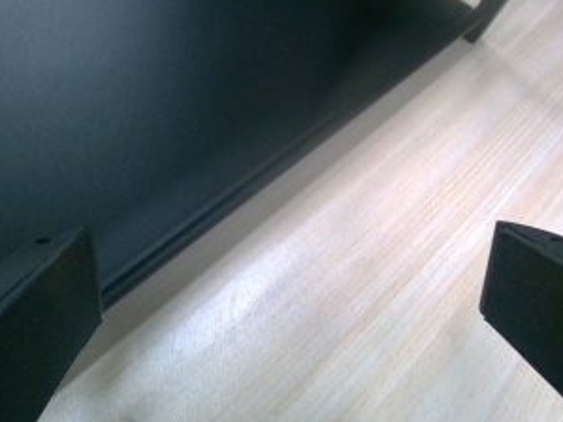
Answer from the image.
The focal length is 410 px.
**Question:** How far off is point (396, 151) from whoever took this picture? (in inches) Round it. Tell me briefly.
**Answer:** From the viewpoint of this photo, point (396, 151) is 7 inches away.

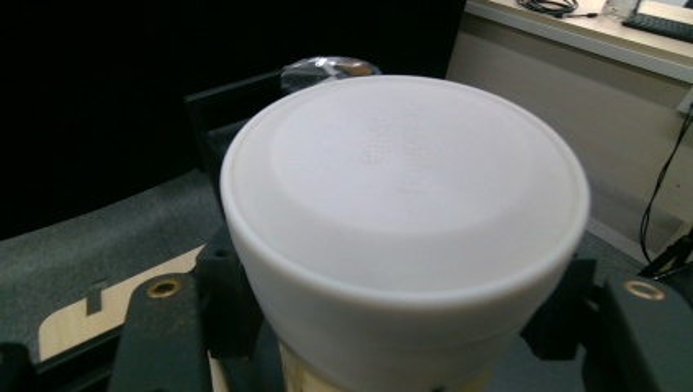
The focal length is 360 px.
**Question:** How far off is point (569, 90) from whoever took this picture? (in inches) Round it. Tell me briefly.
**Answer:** From the viewpoint of this photo, point (569, 90) is 66 inches away.

